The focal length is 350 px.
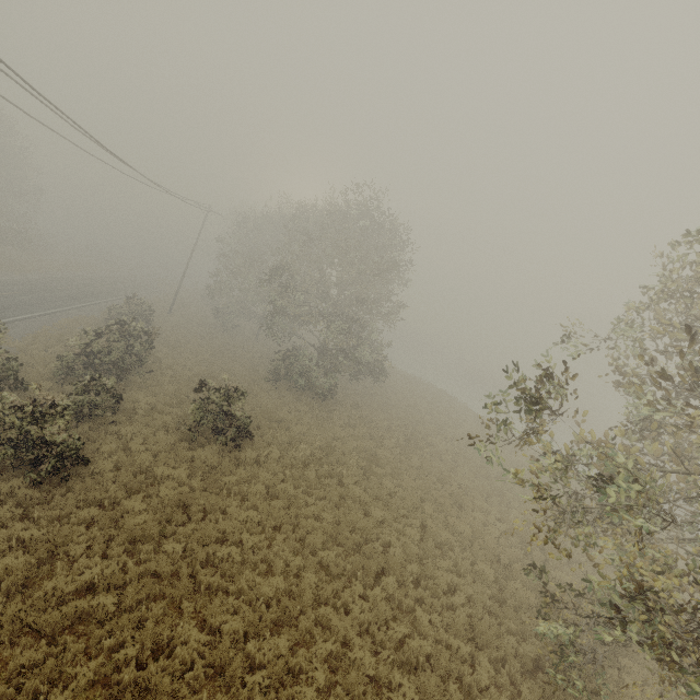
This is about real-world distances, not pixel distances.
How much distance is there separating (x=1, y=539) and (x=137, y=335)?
12.8 meters

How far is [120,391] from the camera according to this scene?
14.1 metres

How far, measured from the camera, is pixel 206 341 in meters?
30.8

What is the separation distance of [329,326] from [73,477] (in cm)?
1521

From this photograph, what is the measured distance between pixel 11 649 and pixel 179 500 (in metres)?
4.97

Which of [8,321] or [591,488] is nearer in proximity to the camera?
[591,488]

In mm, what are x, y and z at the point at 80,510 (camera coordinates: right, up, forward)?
(-7577, -4503, 9836)

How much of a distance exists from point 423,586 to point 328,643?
4.29m

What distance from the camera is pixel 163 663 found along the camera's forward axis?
6.88 m

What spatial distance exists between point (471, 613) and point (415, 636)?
3102mm

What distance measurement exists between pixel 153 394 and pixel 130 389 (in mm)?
1066

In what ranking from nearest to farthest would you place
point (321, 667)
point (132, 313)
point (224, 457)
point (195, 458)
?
point (321, 667)
point (195, 458)
point (224, 457)
point (132, 313)

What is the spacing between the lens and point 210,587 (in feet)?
29.4

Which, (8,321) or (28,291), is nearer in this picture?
(8,321)

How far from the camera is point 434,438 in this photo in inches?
979

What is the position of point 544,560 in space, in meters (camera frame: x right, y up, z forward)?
(8.04, -8.72, 14.49)

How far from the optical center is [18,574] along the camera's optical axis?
307 inches

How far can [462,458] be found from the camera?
21.7 m

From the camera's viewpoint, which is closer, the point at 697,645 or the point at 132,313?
the point at 697,645

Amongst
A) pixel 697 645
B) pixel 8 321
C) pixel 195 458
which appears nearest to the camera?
pixel 697 645
